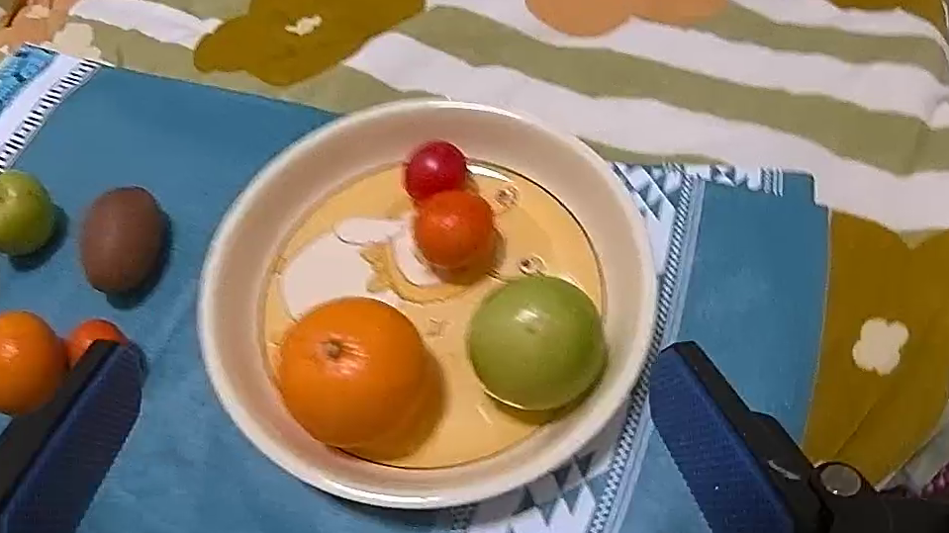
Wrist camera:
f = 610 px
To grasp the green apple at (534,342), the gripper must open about 5cm.
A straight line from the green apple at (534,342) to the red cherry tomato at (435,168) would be 11cm long.
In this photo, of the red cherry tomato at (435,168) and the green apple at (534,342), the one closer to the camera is the green apple.
